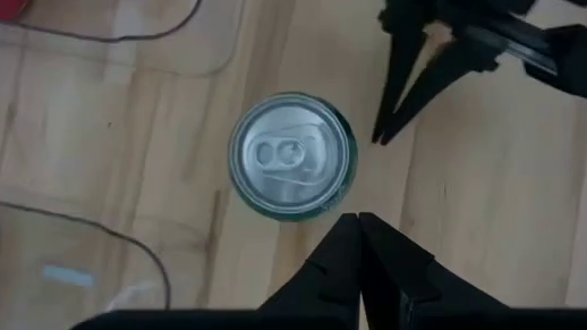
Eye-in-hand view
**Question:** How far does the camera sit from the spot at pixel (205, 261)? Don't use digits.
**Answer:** Twenty-nine centimetres.

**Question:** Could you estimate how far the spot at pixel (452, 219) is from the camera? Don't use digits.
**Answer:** Twenty-eight centimetres.

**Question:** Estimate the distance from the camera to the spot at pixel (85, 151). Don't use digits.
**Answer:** Thirty centimetres.

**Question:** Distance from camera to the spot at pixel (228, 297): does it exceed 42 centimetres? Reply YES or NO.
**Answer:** NO.

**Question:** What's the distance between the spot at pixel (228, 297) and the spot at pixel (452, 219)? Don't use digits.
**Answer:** Nineteen centimetres.

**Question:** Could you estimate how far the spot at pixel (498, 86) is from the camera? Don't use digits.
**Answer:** Twenty-eight centimetres.

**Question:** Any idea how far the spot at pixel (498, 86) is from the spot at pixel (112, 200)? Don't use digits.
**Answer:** Thirty-two centimetres.

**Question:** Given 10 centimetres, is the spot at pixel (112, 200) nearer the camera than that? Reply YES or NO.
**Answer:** NO.

